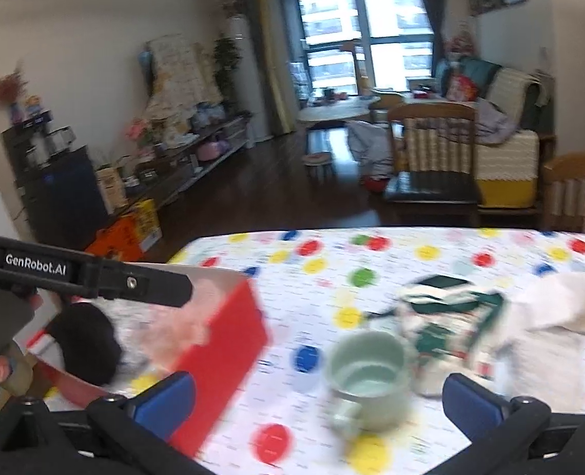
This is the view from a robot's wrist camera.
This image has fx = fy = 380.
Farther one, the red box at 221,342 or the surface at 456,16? Farther: the surface at 456,16
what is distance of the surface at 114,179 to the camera Maybe 2.52 m.
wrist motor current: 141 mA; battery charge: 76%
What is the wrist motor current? The wrist motor current is 141 mA.
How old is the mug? I can't tell the mug's age from a photo.
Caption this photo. A robot gripper above a cluttered polka-dot tabletop in a home.
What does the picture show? A black gripper reaches over a table with a polka-dot cloth holding a red box, a pale green mug and crumpled cloth-like items, with chairs and a window in the room behind.
